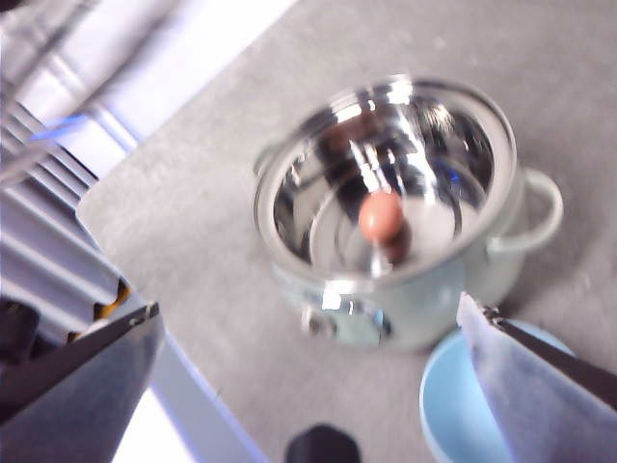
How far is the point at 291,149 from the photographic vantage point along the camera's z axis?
17.18 inches

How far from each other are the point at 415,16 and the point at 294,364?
23.84 inches

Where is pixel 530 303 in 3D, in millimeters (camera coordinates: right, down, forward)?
(197, 67, 402)

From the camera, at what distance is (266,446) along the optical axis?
41.7 centimetres

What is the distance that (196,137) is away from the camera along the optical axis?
0.79 metres

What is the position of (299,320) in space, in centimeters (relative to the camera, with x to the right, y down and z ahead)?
(-1.9, 10.1, 48.6)

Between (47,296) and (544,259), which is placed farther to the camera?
(47,296)

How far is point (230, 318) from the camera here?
52.3cm

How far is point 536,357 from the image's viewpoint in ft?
0.32

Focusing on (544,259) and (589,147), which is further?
(589,147)

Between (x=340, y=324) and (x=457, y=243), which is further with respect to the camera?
(x=340, y=324)

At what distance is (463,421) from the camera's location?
0.36 meters

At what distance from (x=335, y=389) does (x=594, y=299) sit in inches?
9.72

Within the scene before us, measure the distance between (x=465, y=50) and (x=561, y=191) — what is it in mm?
291

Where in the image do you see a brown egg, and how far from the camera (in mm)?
(381,217), 408 mm

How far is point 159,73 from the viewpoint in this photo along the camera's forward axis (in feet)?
4.53

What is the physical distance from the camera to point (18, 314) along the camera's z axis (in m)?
0.46

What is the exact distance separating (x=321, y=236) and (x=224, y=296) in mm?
167
